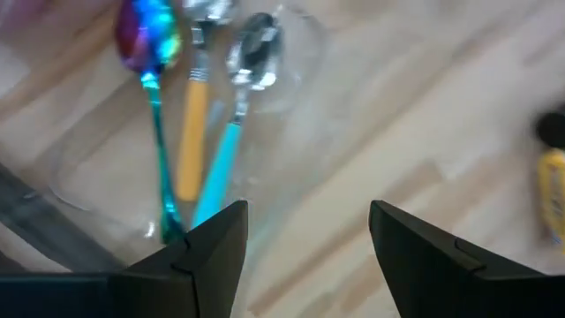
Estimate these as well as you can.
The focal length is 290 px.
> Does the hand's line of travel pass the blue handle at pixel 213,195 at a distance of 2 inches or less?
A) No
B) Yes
A
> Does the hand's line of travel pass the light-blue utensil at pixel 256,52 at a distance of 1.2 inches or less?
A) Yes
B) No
B
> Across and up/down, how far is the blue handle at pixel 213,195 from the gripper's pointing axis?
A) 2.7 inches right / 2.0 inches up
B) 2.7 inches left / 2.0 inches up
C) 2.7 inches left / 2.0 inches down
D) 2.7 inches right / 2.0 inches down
C
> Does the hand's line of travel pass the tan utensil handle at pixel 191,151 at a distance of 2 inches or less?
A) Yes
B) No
B
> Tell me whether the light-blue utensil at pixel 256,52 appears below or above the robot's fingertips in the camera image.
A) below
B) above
B
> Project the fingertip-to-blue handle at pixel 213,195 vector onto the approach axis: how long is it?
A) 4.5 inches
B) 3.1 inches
A
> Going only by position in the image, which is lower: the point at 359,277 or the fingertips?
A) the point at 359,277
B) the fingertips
A
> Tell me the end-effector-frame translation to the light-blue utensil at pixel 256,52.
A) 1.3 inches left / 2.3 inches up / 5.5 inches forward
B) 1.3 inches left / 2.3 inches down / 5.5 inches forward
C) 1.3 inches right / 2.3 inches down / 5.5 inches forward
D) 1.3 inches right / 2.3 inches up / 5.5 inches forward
A
